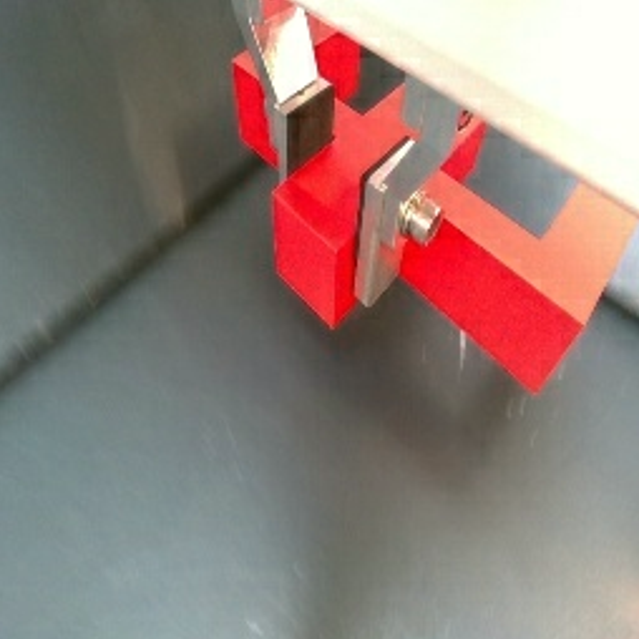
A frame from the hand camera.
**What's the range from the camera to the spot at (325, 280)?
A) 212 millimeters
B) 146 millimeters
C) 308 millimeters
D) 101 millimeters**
B) 146 millimeters

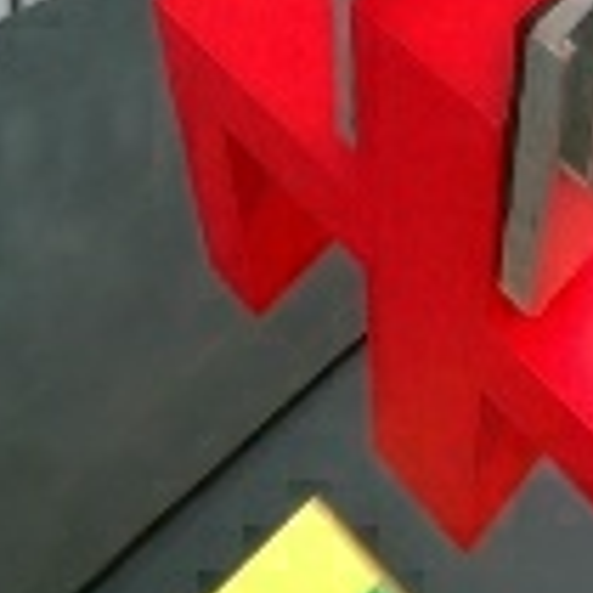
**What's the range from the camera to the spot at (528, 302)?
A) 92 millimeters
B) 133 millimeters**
B) 133 millimeters

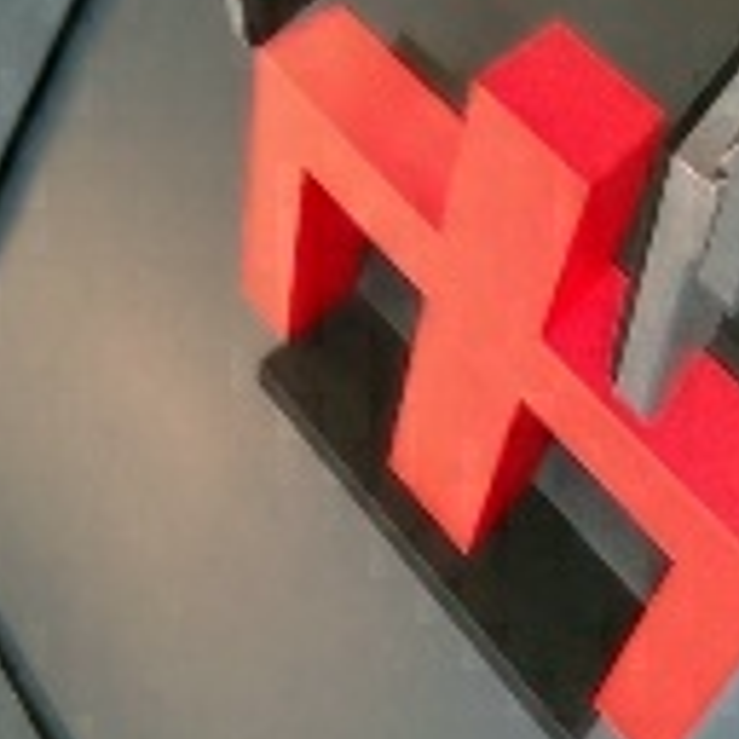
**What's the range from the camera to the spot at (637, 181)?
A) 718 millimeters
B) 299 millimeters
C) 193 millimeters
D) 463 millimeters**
C) 193 millimeters

